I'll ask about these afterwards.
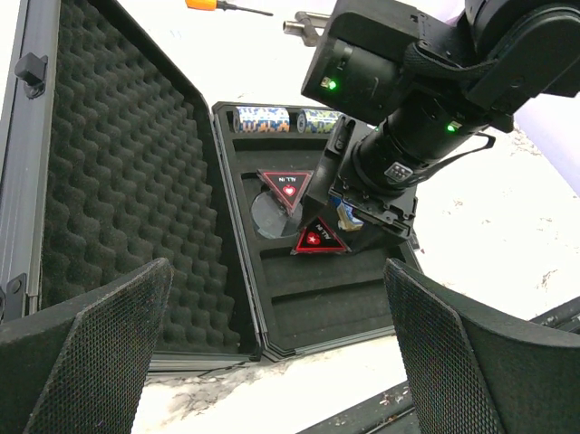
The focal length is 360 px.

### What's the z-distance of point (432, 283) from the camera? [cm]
Somewhere near 11.2 cm.

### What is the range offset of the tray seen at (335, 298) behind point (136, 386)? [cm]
The tray seen at (335, 298) is 27.2 cm farther back.

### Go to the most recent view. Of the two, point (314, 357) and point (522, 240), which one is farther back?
Point (522, 240) is further.

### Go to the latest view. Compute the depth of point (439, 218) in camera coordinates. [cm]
Roughly 55.6 cm.

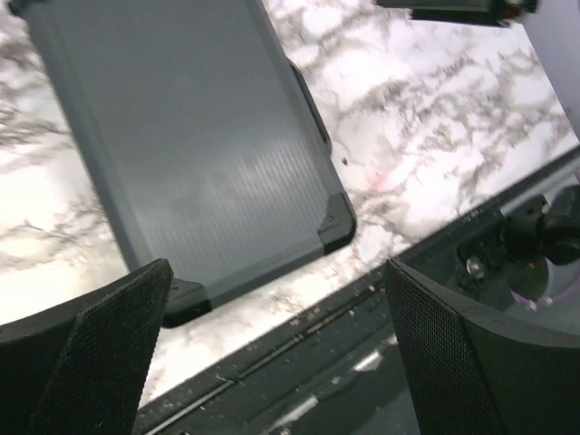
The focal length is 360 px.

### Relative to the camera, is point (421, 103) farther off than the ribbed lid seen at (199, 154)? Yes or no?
Yes

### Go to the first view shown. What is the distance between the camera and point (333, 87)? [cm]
That's 22.7 cm.

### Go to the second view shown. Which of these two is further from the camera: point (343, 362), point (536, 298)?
Point (536, 298) is farther.

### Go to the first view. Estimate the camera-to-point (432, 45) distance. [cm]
Approximately 20.7 cm.

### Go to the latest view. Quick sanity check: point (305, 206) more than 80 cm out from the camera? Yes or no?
No

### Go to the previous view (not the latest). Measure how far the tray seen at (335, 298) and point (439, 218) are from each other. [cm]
Straight line: 26.3 cm.

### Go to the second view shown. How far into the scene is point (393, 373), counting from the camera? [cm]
That's 44.0 cm.

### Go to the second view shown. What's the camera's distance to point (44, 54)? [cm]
It's about 28.5 cm away.

